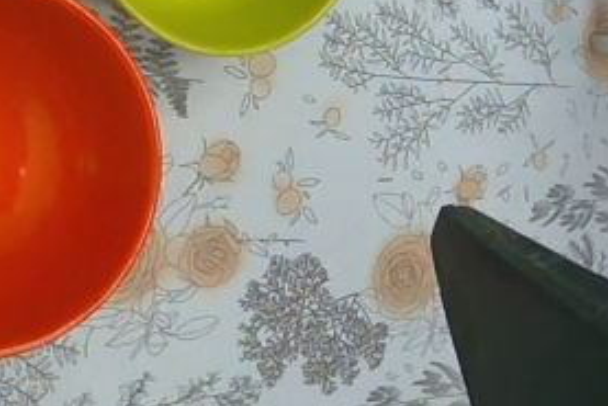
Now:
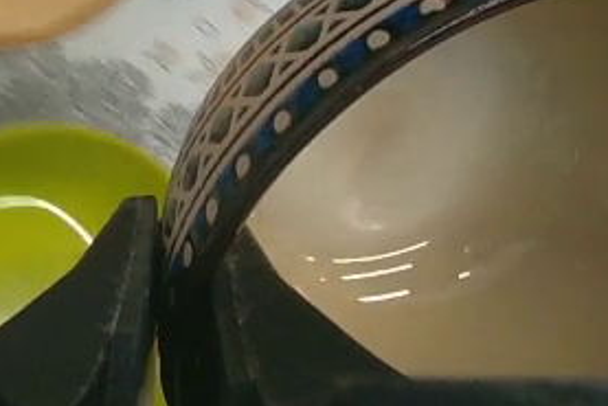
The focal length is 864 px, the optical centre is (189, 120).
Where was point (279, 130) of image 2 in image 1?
moved
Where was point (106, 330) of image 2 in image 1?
on the gripper
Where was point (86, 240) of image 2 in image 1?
out of view
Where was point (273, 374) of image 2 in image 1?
on the gripper
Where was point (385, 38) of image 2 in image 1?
moved
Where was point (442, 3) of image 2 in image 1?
moved
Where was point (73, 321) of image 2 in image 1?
on the gripper
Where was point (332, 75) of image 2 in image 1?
moved
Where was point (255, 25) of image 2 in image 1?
out of view
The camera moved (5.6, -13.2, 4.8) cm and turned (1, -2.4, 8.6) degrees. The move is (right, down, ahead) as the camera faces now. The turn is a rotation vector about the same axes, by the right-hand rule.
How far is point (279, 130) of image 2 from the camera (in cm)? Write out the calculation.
Same point in image 1: it moved, so can't triangulate
Depth by eye ≈ 10.3 cm
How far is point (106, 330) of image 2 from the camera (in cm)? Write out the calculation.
Same point in image 1: it moves with the camera, so can't triangulate
Depth by eye ≈ 8.9 cm
